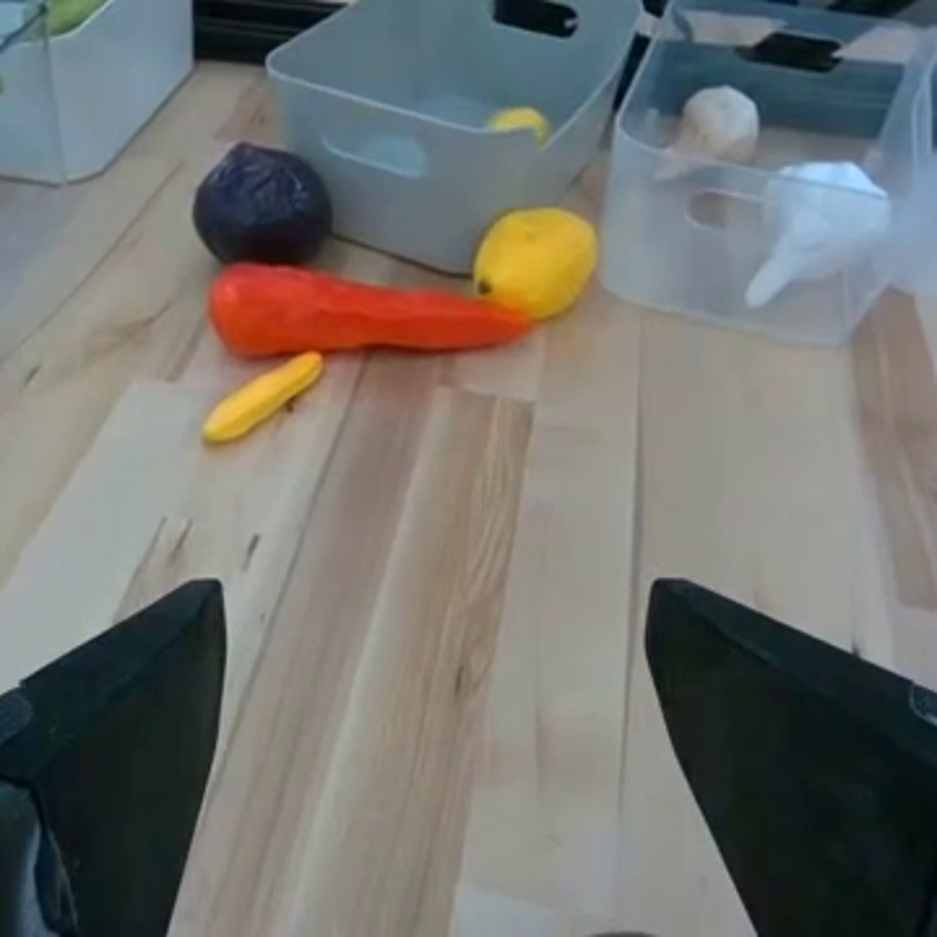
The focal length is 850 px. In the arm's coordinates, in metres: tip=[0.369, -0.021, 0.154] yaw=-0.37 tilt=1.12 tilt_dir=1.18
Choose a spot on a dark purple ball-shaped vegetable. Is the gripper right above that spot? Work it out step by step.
Dark purple ball-shaped vegetable: pixel (261, 196)
Where the gripper would land: below the picture
Gap right in the picture ≈ -0.052 m
Gap up in the picture ≈ 0.300 m
Picture right, in the arm's axes = (cos(yaw), sin(yaw)) = (cos(-0.37), sin(-0.37)) = (0.932, -0.362)
Picture up, in the arm's axes = (-sin(yaw), cos(yaw)) = (0.362, 0.932)
Move = gap right · picture right + gap up · picture up = -0.052 · (0.932, -0.362) + 0.300 · (0.362, 0.932) = (0.060, 0.298) m
Goal = tip + move = (0.369, -0.021) + (0.060, 0.298) = (0.429, 0.277) m
Length of the move = √(0.060² + 0.298²) = 0.304 m
Lined up (within 0.02 m)? 0.304 ≥ 0.02, so no
